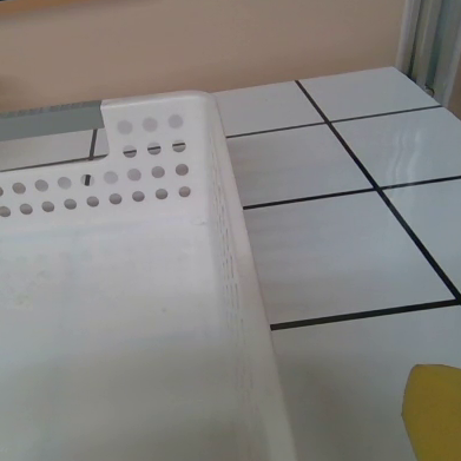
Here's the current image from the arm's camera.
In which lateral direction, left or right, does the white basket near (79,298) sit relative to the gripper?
Left

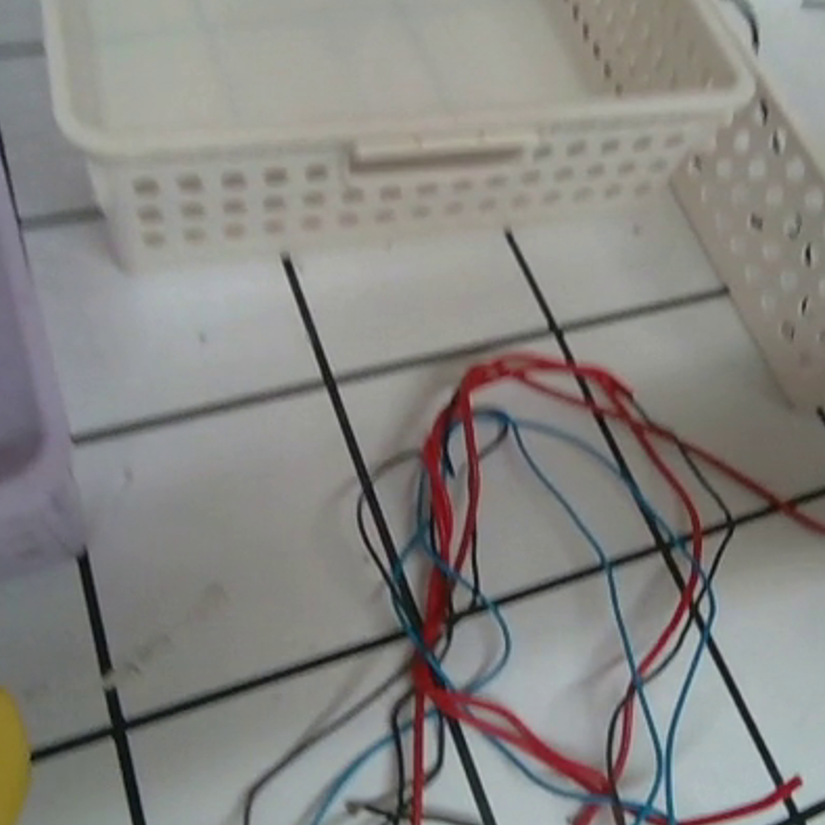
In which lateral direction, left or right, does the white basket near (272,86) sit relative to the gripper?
Left

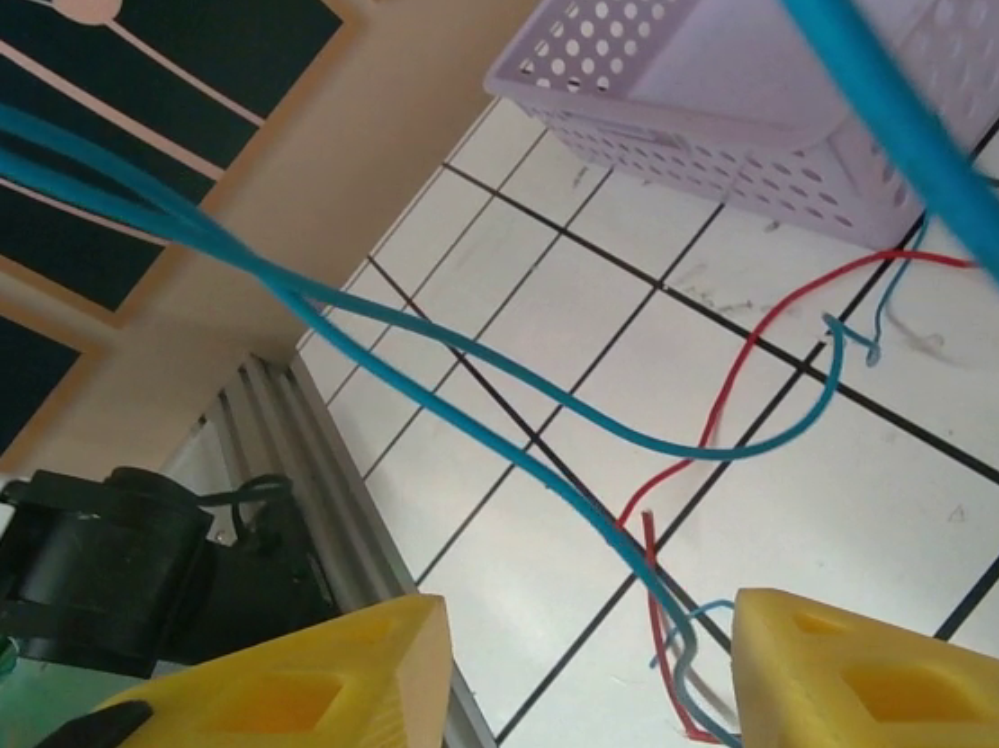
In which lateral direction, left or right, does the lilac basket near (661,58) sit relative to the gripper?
Right

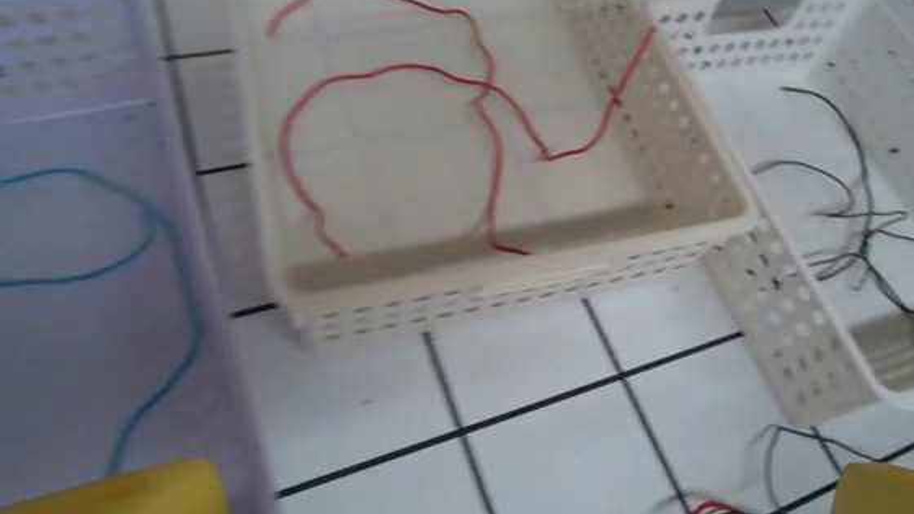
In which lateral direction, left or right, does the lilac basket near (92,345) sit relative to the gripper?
Left

